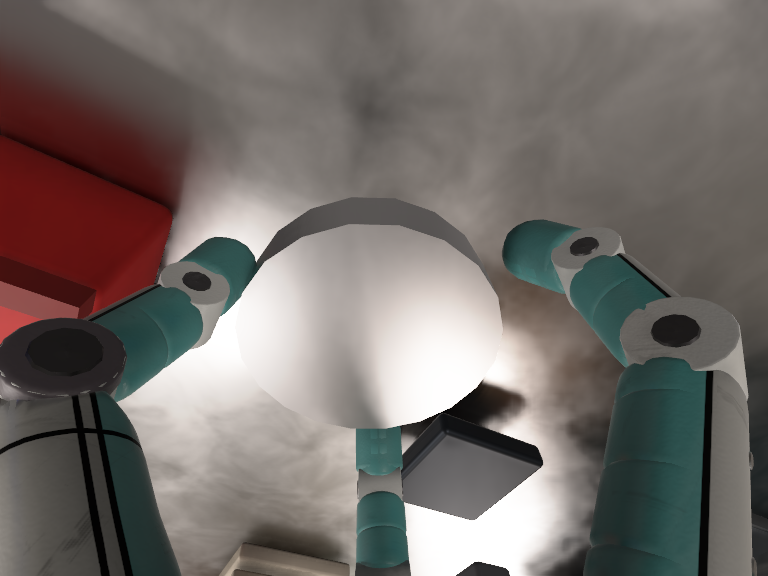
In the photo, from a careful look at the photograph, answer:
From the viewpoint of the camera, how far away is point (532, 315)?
294 mm

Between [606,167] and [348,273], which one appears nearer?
[348,273]

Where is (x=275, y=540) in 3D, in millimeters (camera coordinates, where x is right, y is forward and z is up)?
(-122, 458, -284)

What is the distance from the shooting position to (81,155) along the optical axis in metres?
0.221

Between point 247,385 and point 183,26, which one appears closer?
point 183,26

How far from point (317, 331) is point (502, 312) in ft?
0.696

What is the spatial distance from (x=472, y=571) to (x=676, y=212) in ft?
0.869

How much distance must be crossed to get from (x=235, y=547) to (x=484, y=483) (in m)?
0.311

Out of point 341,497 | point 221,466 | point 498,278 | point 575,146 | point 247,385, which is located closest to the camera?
point 575,146

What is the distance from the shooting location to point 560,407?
1.150 ft

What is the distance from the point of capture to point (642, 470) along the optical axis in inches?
1.95

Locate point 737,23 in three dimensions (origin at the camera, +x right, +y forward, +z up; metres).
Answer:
(0.172, 0.198, 0.129)

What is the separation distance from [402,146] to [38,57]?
0.181 meters

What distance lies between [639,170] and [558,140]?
55 millimetres

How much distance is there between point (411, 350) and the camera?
0.110 m

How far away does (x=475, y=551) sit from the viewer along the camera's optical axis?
491 mm

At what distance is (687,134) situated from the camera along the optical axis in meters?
0.227

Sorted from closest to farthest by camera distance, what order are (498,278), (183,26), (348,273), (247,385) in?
(348,273)
(183,26)
(498,278)
(247,385)

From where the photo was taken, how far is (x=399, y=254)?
0.093 metres

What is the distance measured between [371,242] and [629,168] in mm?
213

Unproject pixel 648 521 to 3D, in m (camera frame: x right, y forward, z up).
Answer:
(0.030, 0.046, -0.026)

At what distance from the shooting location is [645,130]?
225 millimetres

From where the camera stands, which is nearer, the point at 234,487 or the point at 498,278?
the point at 498,278
